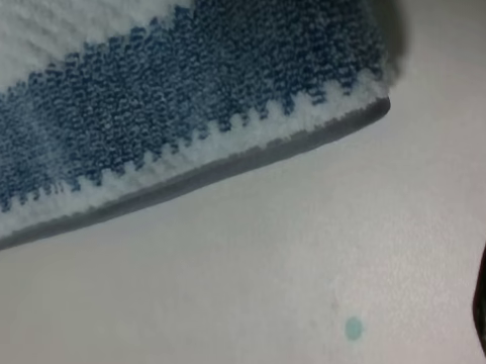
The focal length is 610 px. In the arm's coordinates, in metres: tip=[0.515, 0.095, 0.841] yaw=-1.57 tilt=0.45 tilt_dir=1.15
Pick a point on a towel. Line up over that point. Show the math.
Towel: at (124, 63)
Spot straight below the gripper: (320, 166)
Gap right in the image ≈ -0.067 m
Gap up in the image ≈ 0.035 m
Image right, in the arm's axes = (cos(yaw), sin(yaw)) = (cos(-1.57), sin(-1.57)) = (0.001, -1.000)
Image up, in the arm's axes = (-sin(yaw), cos(yaw)) = (1.000, 0.001)
Move = gap right × image right + gap up × image up = -0.067 × (0.001, -1.000) + 0.035 × (1.000, 0.001) = (0.035, 0.067) m
Goal = tip + move = (0.515, 0.095) + (0.035, 0.067) = (0.550, 0.162) m
Length of the move = √(0.035² + 0.067²) = 0.076 m
Lined up already (within 0.02 m)? 0.076 ≥ 0.02, so no
